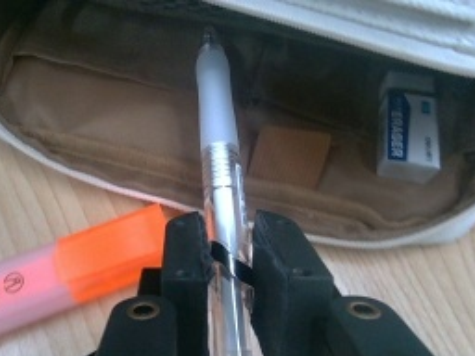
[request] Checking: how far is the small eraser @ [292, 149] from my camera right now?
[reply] approx. 14.4 centimetres
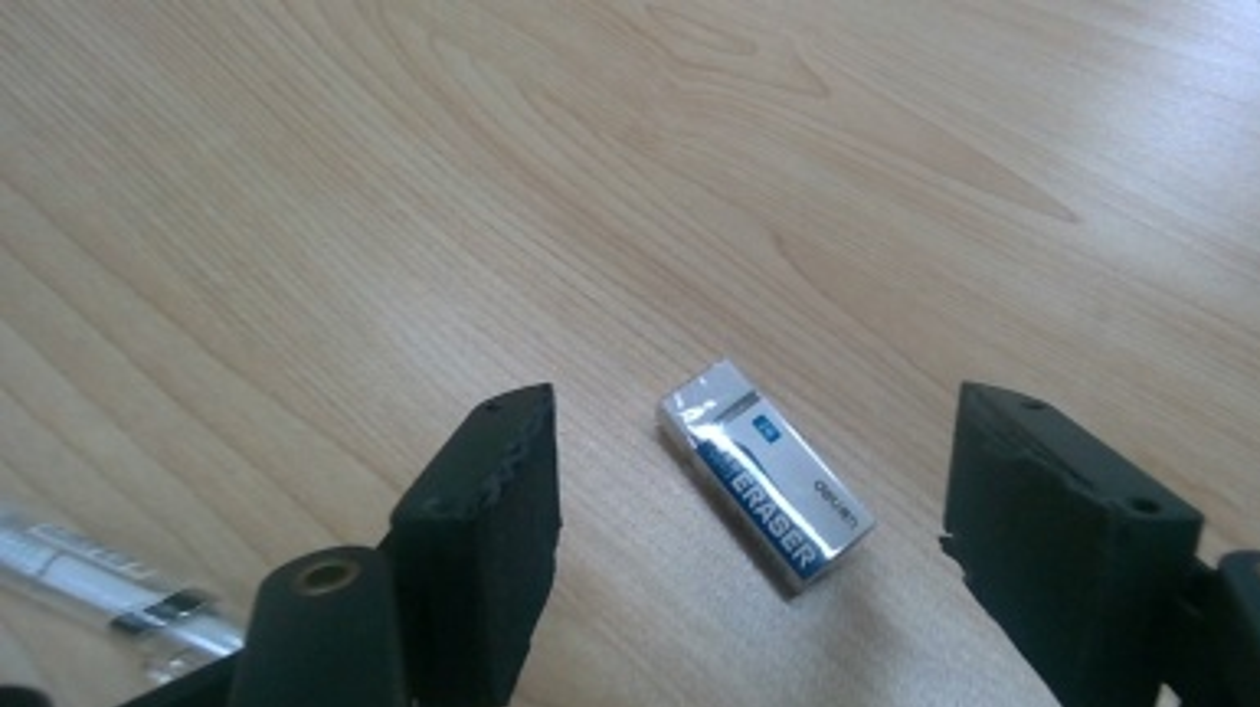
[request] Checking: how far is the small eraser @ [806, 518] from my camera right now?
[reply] approx. 12.7 centimetres
